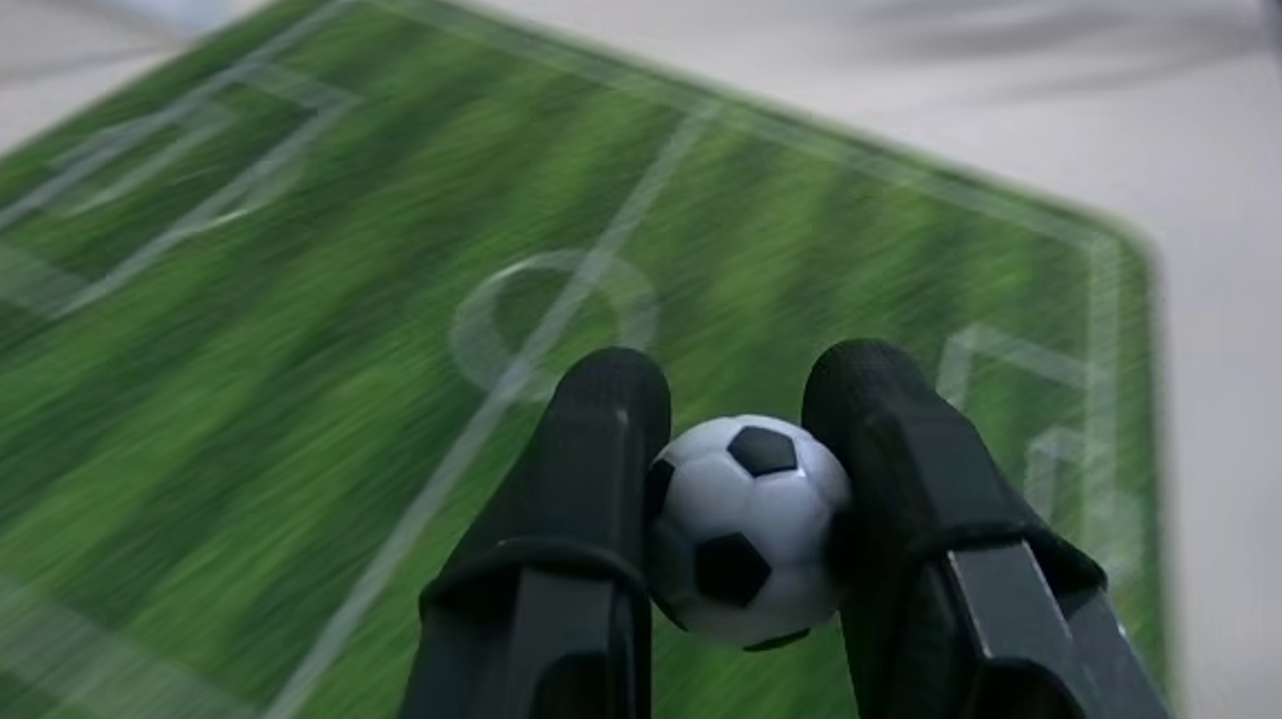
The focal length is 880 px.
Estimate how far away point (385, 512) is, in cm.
13.7
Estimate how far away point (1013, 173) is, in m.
0.233
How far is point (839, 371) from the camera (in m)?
0.090
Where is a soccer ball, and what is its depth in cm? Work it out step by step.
Position in the image: (742, 528)
Edges: (745, 647), (752, 415)
Apparent size = √((752 − 745)² + (647 − 415)²) = 232 px
Actual size ≈ 2.1 cm
Depth = focal length × actual size / apparent size = 880 × 2.1 / 232 = 8.0 cm
